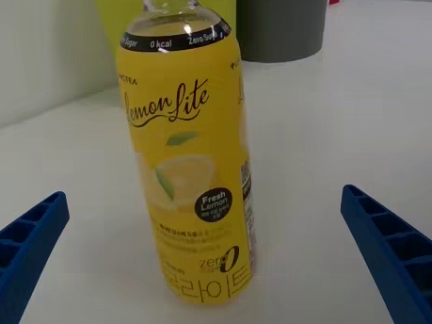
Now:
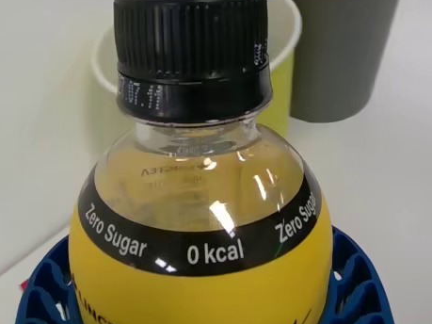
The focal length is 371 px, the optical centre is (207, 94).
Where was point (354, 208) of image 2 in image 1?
[298, 101]
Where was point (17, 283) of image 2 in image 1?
out of view
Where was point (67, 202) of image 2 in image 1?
[21, 97]
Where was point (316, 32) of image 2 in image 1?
out of view
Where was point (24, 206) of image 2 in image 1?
out of view
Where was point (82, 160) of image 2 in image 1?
[43, 53]
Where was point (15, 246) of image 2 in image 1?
out of view
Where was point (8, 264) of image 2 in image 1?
out of view
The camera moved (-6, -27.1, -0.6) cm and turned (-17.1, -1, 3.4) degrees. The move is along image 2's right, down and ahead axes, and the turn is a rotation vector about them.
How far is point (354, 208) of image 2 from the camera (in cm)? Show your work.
Same point in image 1: (298, 101)
Lens distortion: small
Corrected for the turn = (298, 101) rotated by (17.1, 1, -3.4) degrees = (306, -19)
Shift in y = -19 - 208 = -227 px
Pixels from centre = -19 - 94 = -113 px
Depth = (focal length * move down - pixels from centre * move ahead) / shift = (371 * (-27.1) - (-113) * (-0.6)) / (-227) = (-10054.1 - 67.8) / (-227) = -10121.9 / (-227) = 44.6 cm
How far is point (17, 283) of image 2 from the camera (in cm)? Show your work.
Same point in image 1: out of view, so can't triangulate
Depth by eye ~ 45.2 cm
